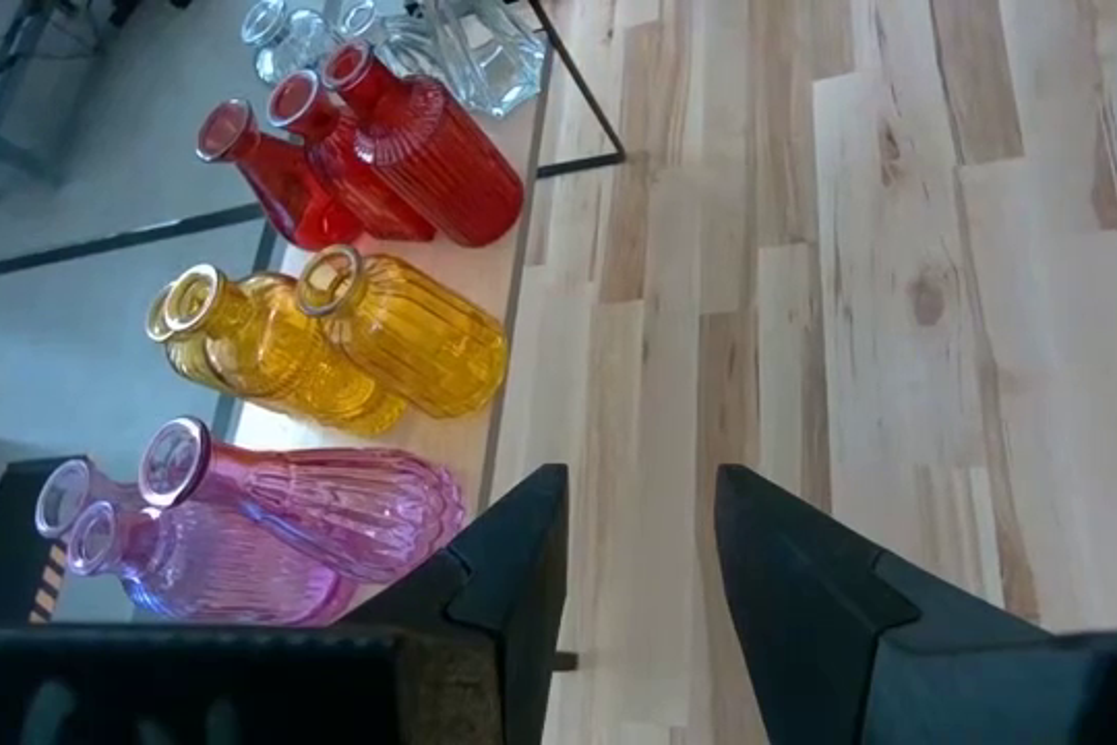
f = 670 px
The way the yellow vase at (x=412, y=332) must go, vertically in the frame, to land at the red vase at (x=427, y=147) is up.
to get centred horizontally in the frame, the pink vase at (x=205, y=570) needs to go right.
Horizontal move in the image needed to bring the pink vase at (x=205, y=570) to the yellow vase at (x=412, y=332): right.
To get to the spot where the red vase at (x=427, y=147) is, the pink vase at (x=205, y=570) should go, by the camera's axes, 86 mm to the right, 202 mm up and 50 mm forward.
